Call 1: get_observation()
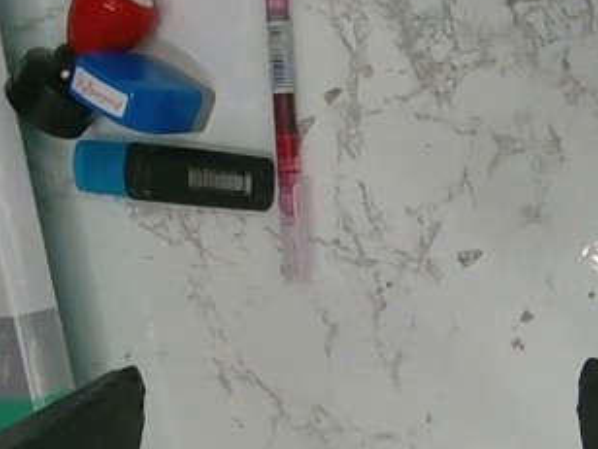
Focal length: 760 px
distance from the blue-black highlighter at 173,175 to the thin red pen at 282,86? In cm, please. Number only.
6.8
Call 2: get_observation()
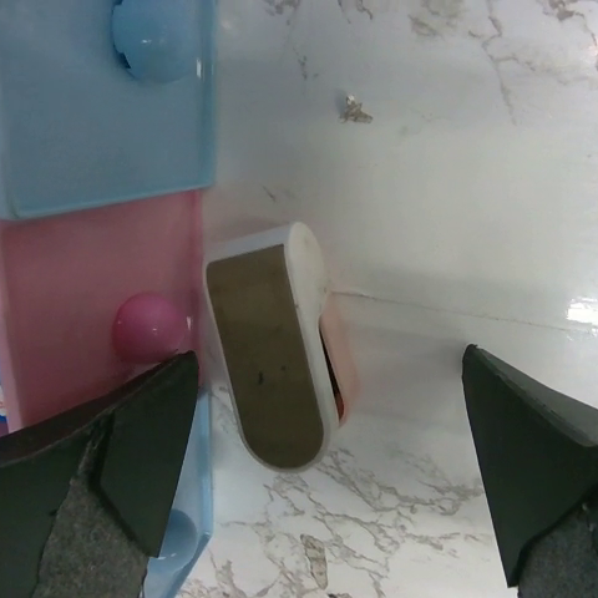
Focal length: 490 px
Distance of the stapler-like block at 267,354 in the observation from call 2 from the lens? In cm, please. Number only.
12.7
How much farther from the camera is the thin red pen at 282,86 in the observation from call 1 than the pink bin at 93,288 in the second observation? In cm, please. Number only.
20.7
